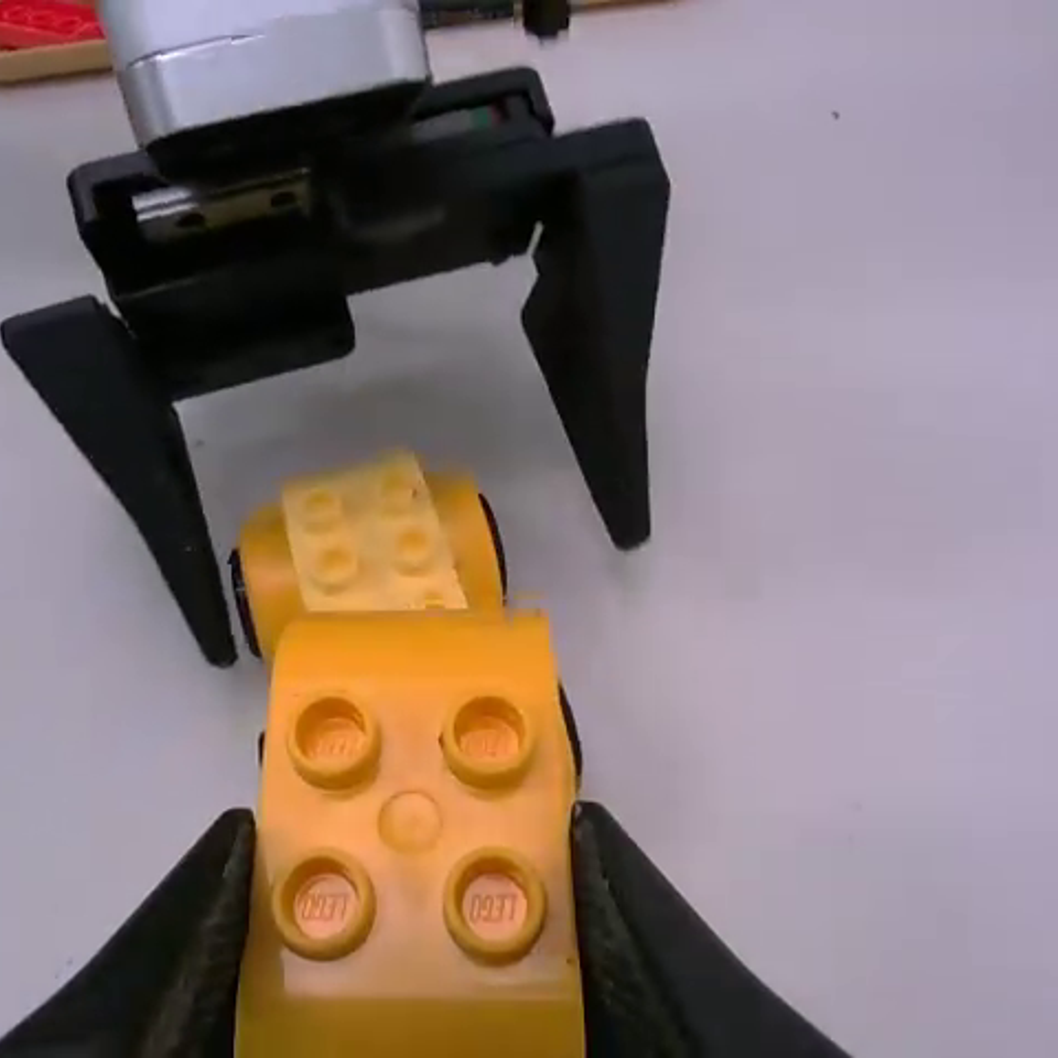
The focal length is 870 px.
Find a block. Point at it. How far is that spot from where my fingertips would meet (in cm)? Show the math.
Where the fingertips would meet: at (416, 856), depth ≈ 9.5 cm
Block: at (411, 891), depth ≈ 8.5 cm
Forward = object depth − fingertip depth = 8.5 − 9.5 = -1.0 cm
Right of the fingertips ≈ -0.1 cm
Down from the fingertips ≈ 0.0 cm
Total distance = √(forward² + right² + down²) = √((-1.0)² + (-0.1)² + 0.0²) = 1.0 cm
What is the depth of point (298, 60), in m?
0.119
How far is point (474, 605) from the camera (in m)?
0.177
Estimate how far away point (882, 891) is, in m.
0.170
